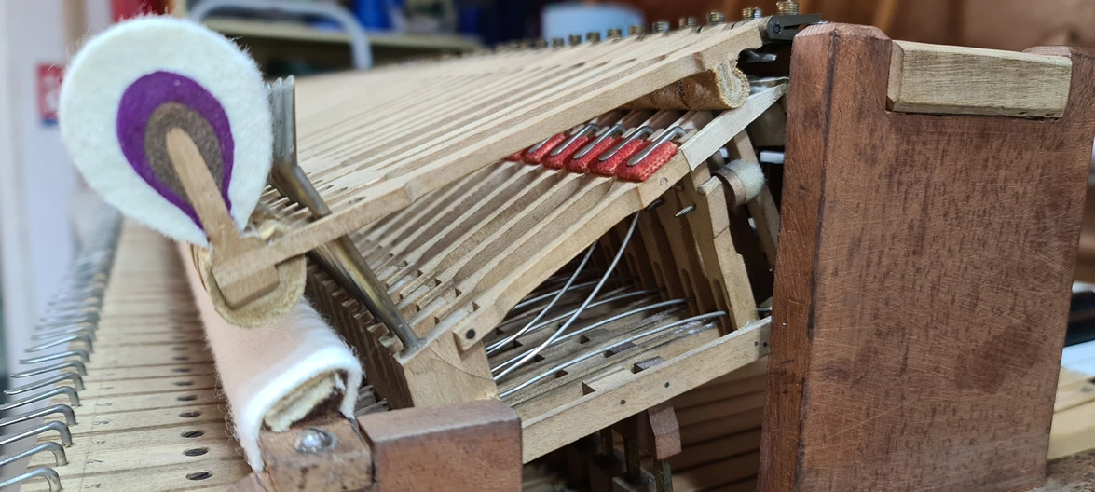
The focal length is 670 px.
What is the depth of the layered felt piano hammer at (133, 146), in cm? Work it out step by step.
Edge pixels: (171, 17), (171, 238)
Actual span parallel to the image plane: about 3.9 cm
Apparent span = 238 - 17 = 221 px
Distance from the camera = focal length * actual span / apparent span = 670 * 3.9 / 221 = 11.8 cm
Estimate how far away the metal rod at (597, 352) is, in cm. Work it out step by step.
Edge pixels: (499, 394), (721, 311)
Actual span parallel to the image plane: about 6.5 cm
Apparent span = sqrt((721 - 499)^2 + (394 - 311)^2) = 237 px
Distance from the camera = focal length * actual span / apparent span = 670 * 6.5 / 237 = 18.4 cm
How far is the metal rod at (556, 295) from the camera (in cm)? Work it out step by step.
Edge pixels: (487, 353), (597, 245)
Actual span parallel to the image plane: about 4.4 cm
Apparent span = sqrt((597 - 487)^2 + (353 - 245)^2) = 154 px
Distance from the camera = focal length * actual span / apparent span = 670 * 4.4 / 154 = 19.1 cm
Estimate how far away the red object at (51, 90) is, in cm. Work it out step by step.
Edge pixels: (51, 62), (45, 127)
Actual span parallel to the image plane: about 8.2 cm
Apparent span = sqrt((51 - 45)^2 + (127 - 62)^2) = 65 px
Distance from the camera = focal length * actual span / apparent span = 670 * 8.2 / 65 = 84.5 cm
